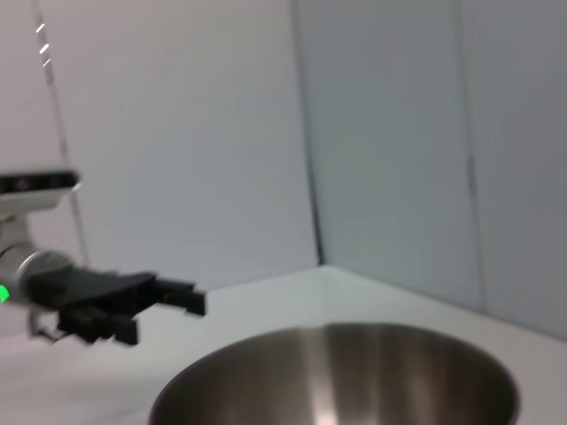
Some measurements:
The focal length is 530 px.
nearer the camera? the spot at column 405, row 266 or the spot at column 239, row 245 The closer one is the spot at column 405, row 266.
nearer the camera? the spot at column 322, row 342 or the spot at column 42, row 137 The closer one is the spot at column 322, row 342.
What distance separates the spot at column 322, row 342 from the spot at column 239, row 245? I get 0.525 meters.
What's the distance from my viewpoint to the spot at column 386, row 221? About 0.818 meters from the camera.
I want to know how far the spot at column 356, row 206 is from the camera. It's about 0.883 meters away.
Roughly how far is the spot at column 405, row 266 from the spot at column 42, row 137 in the actual scene? About 0.570 meters, straight-line.
the spot at column 342, row 310 further than 0.4 meters from cam Yes
